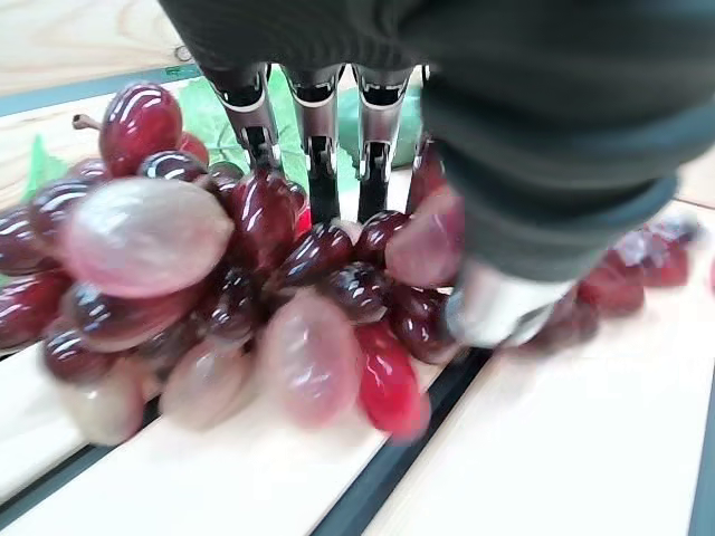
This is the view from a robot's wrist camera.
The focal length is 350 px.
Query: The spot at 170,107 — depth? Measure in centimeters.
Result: 10 centimeters
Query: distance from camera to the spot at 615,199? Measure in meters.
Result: 0.05 meters
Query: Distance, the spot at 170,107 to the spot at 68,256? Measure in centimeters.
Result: 5 centimeters
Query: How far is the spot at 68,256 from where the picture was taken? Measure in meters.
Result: 0.08 meters
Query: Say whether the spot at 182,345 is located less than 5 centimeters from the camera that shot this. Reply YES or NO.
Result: NO
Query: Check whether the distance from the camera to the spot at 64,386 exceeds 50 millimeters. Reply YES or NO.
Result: YES
